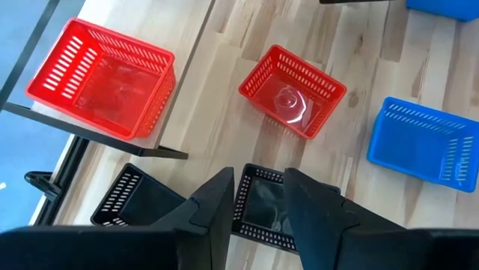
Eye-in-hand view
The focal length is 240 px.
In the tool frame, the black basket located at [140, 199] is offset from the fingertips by 20.0 cm left, 20.8 cm down and 28.7 cm forward.
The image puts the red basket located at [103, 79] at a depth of 34.3 cm.
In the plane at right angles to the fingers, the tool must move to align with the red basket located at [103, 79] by 20.7 cm left and 1.5 cm up.
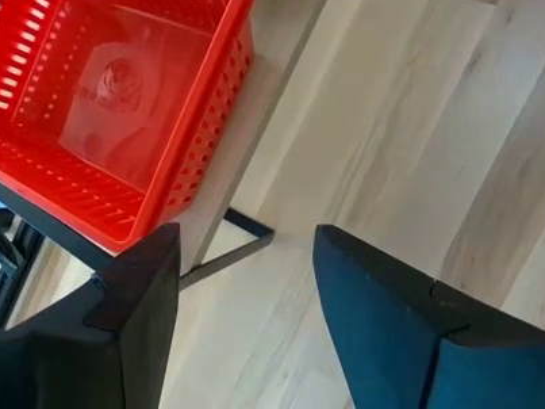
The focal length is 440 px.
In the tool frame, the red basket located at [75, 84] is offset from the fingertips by 9.1 cm left, 1.5 cm up and 15.5 cm forward.
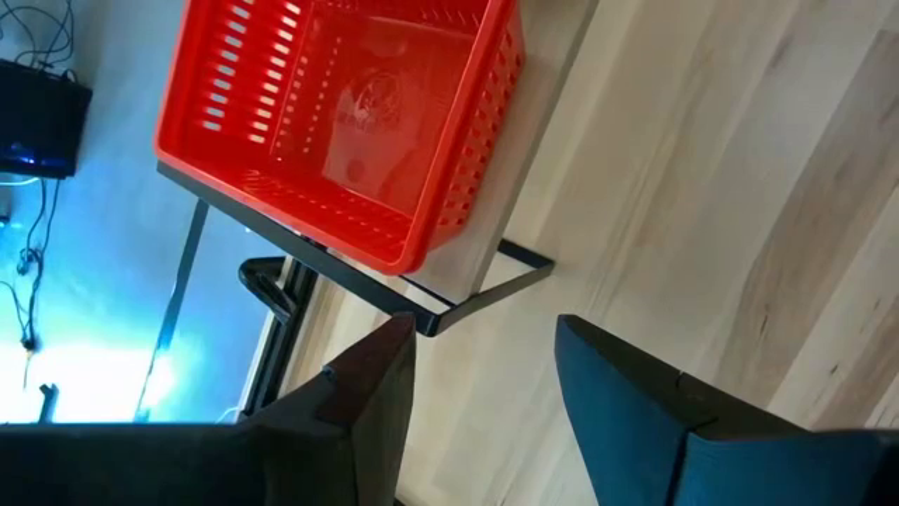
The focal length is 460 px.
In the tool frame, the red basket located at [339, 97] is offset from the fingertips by 7.0 cm left, 5.3 cm up and 15.6 cm forward.
